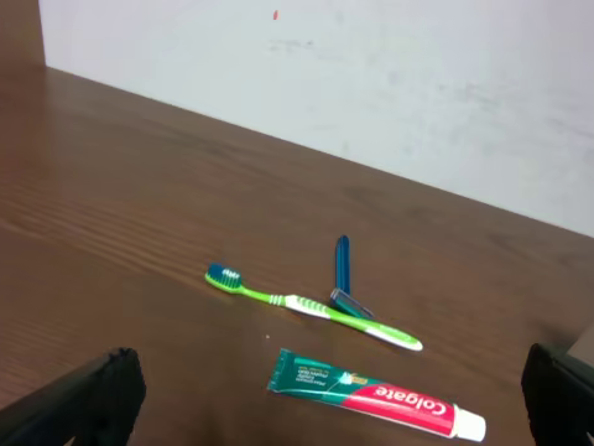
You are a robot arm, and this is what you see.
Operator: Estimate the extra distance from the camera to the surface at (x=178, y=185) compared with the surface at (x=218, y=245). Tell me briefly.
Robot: 0.07 metres behind.
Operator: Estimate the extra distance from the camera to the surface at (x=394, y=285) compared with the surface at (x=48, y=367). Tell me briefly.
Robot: 0.13 metres behind.
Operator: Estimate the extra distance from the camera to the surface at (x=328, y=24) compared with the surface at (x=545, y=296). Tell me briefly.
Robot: 0.10 metres behind.
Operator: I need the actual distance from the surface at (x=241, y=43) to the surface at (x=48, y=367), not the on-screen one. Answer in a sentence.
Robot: It's about 0.47 metres.
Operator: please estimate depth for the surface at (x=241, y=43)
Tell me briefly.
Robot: Looks like 0.57 metres.
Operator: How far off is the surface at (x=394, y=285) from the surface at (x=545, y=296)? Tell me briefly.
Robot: Straight line: 0.19 metres.
